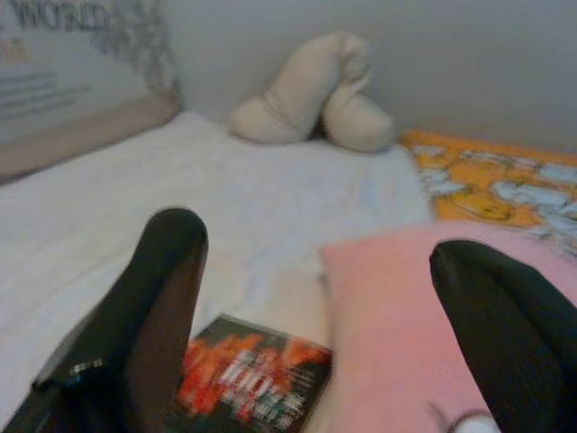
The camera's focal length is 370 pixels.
**Question:** what is distance of the surface at (270, 292) to the camera
[A] 44.3 centimetres [B] 80.3 centimetres
**Answer:** A

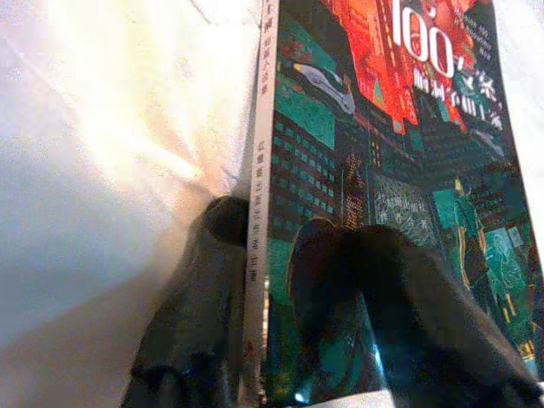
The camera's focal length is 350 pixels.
**Question:** what is distance of the surface at (361, 109) to the camera
[A] 12.1 centimetres [B] 22.2 centimetres
**Answer:** A

